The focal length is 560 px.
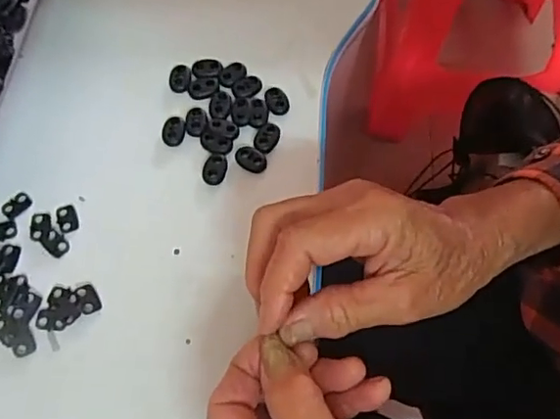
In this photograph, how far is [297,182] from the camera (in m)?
0.36

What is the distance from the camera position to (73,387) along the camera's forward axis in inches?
12.15

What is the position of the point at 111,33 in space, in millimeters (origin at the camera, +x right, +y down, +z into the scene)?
(-130, -135, 433)

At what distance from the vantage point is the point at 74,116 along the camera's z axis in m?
0.40

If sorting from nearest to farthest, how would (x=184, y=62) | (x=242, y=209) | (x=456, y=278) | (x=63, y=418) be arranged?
(x=456, y=278) < (x=63, y=418) < (x=242, y=209) < (x=184, y=62)

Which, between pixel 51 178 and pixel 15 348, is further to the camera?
pixel 51 178

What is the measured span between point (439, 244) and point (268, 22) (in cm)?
24.4

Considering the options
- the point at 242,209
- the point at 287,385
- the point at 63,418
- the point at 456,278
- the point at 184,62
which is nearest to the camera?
the point at 287,385

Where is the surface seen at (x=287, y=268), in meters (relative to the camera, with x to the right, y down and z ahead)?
(0.003, 0.026, 0.251)

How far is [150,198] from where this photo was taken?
14.26 inches

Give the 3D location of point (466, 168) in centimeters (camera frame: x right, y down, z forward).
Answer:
(29.0, -6.3, 87.4)

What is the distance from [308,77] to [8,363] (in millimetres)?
261

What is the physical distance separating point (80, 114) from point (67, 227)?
0.09 metres

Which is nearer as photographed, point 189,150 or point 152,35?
point 189,150

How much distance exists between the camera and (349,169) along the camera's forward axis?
1166mm

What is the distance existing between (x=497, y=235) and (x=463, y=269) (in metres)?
0.03

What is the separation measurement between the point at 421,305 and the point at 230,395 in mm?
97

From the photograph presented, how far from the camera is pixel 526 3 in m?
1.31

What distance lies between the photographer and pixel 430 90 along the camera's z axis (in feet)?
3.37

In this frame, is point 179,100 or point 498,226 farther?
point 179,100

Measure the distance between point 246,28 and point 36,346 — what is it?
265mm

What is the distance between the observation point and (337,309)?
0.860 ft

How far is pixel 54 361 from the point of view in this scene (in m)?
0.32
